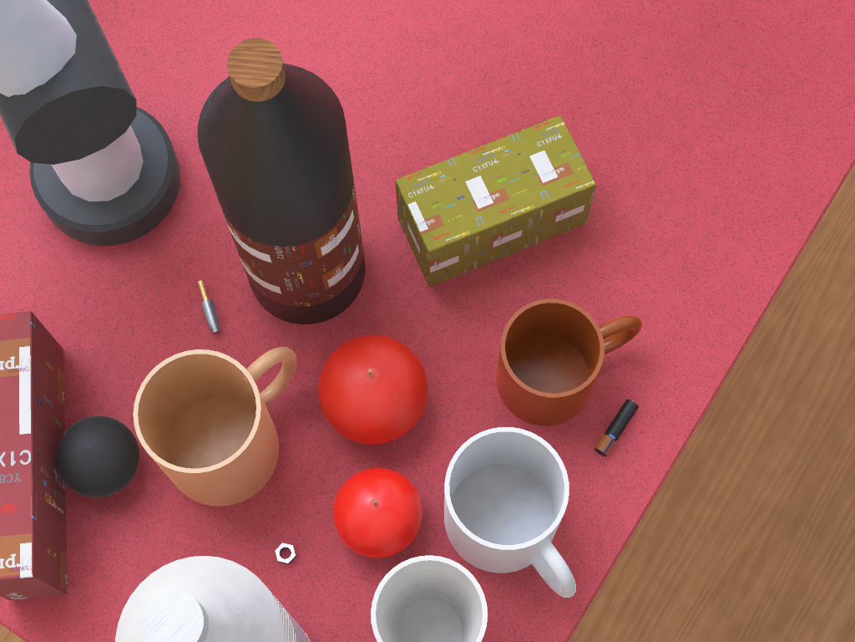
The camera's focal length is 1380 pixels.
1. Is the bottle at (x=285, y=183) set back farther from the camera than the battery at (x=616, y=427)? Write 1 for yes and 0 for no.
0
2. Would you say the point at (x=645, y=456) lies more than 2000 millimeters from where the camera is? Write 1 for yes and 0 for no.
0
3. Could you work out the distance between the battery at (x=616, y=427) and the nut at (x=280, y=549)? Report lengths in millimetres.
253 millimeters
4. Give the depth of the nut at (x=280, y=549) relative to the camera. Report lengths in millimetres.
966 millimeters
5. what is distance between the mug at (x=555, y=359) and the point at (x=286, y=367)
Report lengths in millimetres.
198 millimeters
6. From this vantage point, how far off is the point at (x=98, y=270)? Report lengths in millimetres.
1040 millimeters
